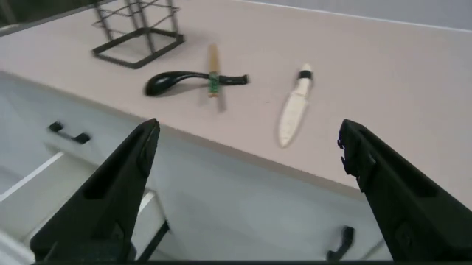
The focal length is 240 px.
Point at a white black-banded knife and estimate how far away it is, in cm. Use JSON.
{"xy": [295, 114], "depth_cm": 32.8}
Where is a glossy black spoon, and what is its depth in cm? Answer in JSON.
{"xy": [166, 83], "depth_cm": 36.3}
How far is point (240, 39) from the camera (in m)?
0.527
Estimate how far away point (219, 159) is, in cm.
34.0
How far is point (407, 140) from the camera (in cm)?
30.5
